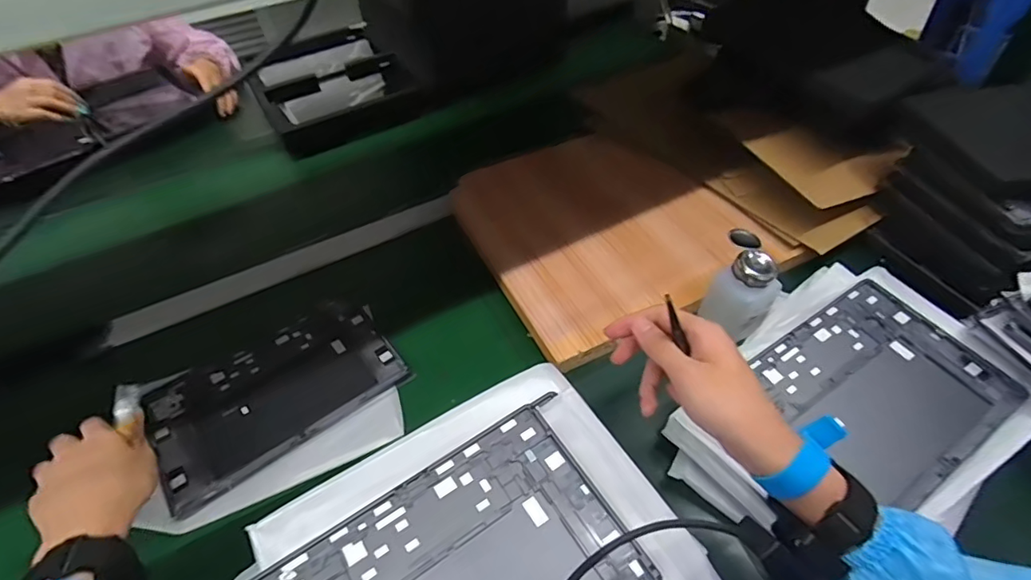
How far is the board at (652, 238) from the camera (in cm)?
70.5
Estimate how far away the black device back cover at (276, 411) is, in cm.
57.7
